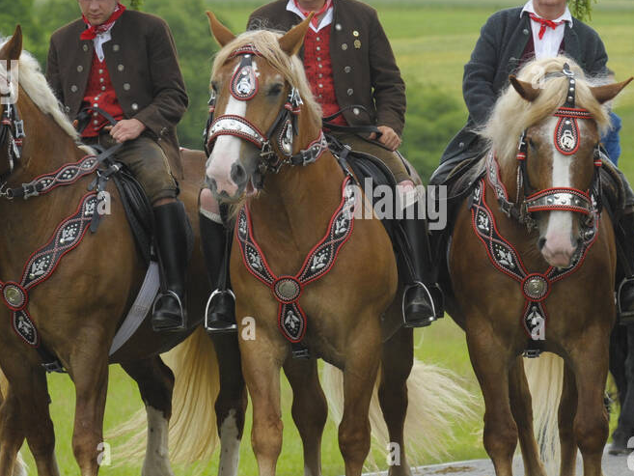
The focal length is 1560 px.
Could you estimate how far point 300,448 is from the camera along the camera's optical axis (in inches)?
653

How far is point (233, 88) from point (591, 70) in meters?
2.68

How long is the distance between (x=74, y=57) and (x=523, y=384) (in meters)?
3.53

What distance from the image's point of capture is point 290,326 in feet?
28.1

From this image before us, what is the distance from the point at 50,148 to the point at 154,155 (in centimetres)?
82

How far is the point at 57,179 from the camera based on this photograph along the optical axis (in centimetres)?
901

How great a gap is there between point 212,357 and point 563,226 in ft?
12.2

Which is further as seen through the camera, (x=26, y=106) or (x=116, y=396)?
(x=116, y=396)

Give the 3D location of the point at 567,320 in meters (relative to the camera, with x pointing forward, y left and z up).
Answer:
(8.68, -1.40, -0.46)

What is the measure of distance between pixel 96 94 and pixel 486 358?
3.13 m

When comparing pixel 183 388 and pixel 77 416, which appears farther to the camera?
pixel 183 388

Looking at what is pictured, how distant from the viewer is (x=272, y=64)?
8.29 meters

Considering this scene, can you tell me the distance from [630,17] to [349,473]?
64776mm

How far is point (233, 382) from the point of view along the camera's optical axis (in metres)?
10.1

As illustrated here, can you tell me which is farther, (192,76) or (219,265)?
(192,76)

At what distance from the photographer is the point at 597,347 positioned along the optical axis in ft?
28.6

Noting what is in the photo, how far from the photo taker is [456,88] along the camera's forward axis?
193 feet

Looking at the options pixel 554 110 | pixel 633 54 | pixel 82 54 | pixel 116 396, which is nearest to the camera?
pixel 554 110

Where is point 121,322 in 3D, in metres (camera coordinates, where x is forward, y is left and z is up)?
(9.34, 1.16, -0.50)

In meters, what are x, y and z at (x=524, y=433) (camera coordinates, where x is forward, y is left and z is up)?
(9.81, -1.31, -1.23)

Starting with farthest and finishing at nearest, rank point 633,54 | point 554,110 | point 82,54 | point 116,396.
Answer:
point 633,54, point 116,396, point 82,54, point 554,110

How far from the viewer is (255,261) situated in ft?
28.3

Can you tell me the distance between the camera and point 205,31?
6638cm
